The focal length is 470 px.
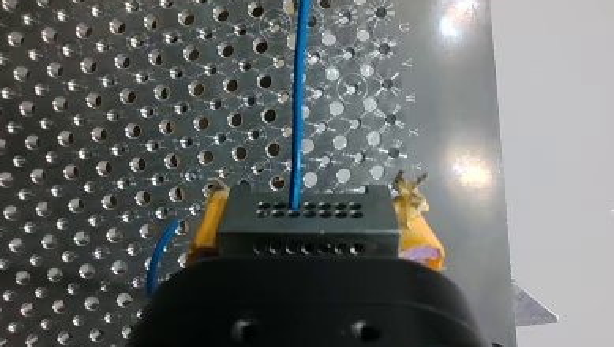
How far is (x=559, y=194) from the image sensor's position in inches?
11.80

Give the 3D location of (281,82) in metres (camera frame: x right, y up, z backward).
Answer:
(-0.015, 0.054, -0.287)

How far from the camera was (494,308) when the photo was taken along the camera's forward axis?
0.964ft

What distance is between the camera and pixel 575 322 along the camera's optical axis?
30.6cm

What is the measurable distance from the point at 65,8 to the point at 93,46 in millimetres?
27

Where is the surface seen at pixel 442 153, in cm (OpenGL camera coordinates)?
(8.3, 1.2, -29.0)

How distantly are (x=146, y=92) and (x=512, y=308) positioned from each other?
0.261 metres

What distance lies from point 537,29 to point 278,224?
0.259 meters

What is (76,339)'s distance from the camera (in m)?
0.307

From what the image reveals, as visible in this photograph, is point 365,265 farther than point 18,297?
No

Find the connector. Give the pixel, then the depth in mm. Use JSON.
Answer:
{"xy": [303, 216], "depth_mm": 107}

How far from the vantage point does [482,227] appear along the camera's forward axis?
29.2cm

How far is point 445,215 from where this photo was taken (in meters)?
0.292

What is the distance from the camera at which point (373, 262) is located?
0.283ft

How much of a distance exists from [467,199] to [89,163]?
233 mm

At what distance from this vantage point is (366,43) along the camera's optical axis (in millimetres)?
285

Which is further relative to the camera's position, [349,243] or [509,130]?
[509,130]
